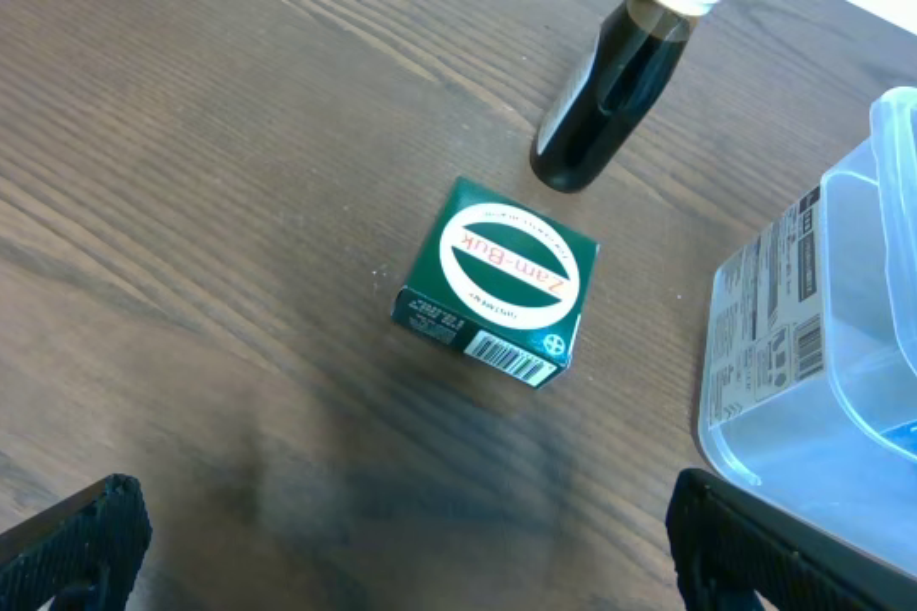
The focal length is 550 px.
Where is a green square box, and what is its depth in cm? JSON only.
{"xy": [495, 291], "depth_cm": 20.0}
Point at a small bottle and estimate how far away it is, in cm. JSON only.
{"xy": [618, 82], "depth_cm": 21.6}
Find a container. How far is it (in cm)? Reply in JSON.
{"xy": [815, 421], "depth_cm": 16.2}
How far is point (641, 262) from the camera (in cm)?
25.9
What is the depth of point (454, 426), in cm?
19.9
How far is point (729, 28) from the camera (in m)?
0.389
